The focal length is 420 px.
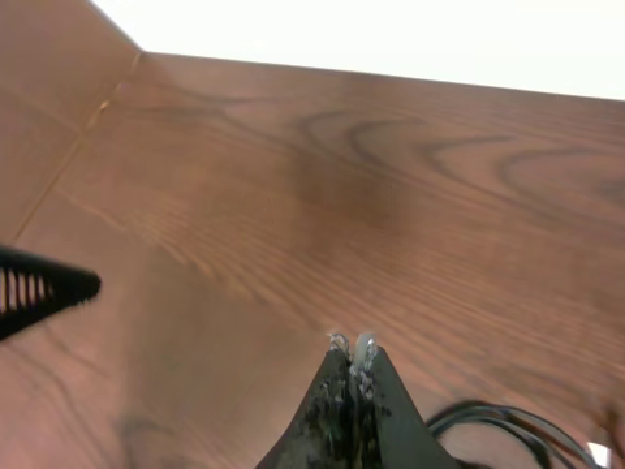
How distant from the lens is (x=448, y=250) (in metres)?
0.442

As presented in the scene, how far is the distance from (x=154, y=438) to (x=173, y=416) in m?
0.036

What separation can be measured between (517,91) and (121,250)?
0.616m

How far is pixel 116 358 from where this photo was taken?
609 mm

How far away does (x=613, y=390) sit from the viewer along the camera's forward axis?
32.9cm

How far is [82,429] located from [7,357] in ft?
0.795

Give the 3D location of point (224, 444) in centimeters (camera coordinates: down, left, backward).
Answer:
(23.5, 9.7, -48.0)

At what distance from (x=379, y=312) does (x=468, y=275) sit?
0.101m

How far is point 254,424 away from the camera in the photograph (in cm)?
47.2

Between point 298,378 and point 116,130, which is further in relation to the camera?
point 116,130

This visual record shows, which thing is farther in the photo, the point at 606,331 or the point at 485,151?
the point at 485,151

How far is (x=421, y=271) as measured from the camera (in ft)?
1.470

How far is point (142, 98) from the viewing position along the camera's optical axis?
85.2cm

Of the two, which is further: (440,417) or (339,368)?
(440,417)

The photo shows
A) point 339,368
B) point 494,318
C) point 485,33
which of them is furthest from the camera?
point 485,33

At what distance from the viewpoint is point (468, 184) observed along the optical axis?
460mm

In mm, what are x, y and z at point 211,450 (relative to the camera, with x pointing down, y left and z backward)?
(243, 112, -486)

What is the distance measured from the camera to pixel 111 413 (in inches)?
22.67

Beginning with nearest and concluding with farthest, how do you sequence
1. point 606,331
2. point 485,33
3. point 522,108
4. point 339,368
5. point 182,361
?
point 339,368, point 606,331, point 485,33, point 522,108, point 182,361

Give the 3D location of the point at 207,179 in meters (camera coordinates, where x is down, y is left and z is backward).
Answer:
(-0.086, 0.160, -0.667)

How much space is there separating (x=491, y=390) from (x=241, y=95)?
1.882ft

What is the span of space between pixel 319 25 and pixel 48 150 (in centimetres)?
63.6

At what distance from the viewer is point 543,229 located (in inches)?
15.88
